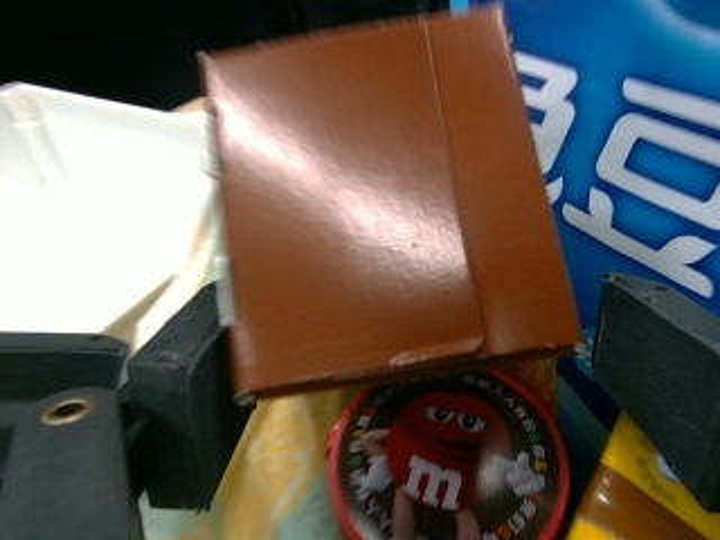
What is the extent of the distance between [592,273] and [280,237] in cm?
8.1

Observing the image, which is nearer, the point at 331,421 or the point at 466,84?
the point at 466,84

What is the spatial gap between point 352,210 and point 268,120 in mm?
21

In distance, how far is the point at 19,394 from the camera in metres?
0.154

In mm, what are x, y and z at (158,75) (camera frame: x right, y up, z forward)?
(-573, 557, 1422)

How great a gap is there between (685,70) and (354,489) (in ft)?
0.404

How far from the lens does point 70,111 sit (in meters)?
0.366

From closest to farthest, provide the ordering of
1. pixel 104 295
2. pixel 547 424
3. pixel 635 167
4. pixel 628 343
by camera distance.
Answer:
1. pixel 628 343
2. pixel 635 167
3. pixel 547 424
4. pixel 104 295

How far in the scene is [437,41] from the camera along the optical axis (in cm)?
8.7

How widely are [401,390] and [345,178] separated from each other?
0.269 feet

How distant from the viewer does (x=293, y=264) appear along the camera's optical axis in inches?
2.89

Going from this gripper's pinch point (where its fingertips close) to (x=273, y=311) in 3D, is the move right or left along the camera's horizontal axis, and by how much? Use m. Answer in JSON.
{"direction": "left", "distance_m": 0.027}

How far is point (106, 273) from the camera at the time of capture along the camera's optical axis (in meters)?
0.328

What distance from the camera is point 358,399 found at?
0.484 ft

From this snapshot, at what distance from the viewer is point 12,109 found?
38.5cm

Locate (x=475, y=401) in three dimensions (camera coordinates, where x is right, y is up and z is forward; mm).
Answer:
(34, -38, 140)

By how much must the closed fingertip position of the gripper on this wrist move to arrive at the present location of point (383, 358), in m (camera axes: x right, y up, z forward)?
(-0.011, -0.008, -0.032)

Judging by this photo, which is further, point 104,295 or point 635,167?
point 104,295

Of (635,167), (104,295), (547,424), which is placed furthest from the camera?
(104,295)

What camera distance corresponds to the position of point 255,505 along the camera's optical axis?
0.470ft

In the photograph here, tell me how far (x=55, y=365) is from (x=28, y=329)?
0.177 metres

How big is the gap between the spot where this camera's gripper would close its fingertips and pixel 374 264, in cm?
3.3

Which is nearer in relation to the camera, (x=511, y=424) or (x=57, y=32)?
(x=511, y=424)

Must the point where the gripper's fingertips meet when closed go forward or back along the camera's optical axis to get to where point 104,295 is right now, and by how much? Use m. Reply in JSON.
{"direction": "forward", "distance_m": 0.200}

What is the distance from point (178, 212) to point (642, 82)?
316mm

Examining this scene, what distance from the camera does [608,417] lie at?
12.2 cm

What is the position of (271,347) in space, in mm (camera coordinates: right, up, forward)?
(-12, -11, 69)
